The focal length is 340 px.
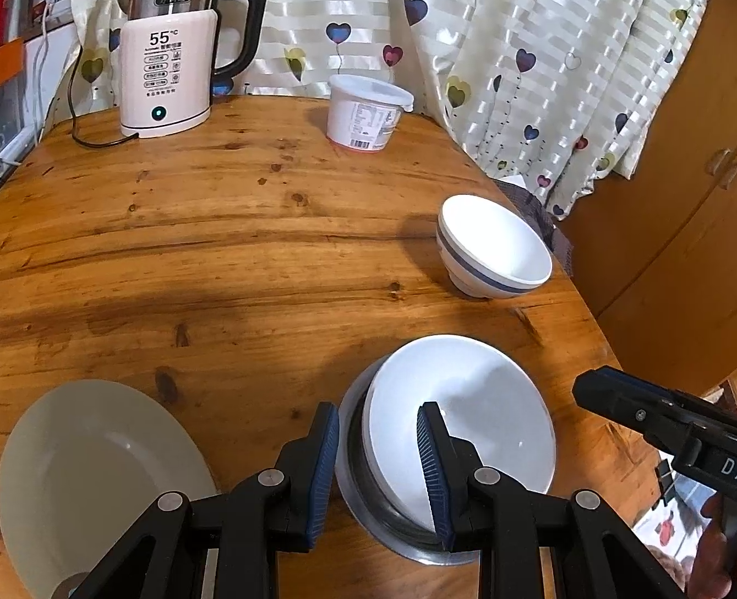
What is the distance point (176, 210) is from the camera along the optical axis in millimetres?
281

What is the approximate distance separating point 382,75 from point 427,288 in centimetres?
54.8

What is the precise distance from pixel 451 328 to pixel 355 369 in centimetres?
9.4

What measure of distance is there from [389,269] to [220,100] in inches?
18.10

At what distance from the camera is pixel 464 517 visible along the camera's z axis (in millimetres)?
64

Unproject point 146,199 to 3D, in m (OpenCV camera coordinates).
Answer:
(-0.225, -0.106, 0.280)

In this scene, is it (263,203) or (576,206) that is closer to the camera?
(263,203)

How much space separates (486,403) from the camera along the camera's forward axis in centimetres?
17.1

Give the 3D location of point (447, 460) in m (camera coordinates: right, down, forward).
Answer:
(0.021, 0.043, 0.082)

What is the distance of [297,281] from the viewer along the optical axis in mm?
264

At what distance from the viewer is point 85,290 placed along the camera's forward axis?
0.202 m

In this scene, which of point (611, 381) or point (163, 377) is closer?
point (611, 381)

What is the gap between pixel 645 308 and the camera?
743 millimetres

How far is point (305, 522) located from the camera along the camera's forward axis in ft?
0.215

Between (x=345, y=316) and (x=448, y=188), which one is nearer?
(x=345, y=316)

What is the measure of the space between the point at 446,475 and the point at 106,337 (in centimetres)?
23.6

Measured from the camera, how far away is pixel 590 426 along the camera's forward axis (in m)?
0.248
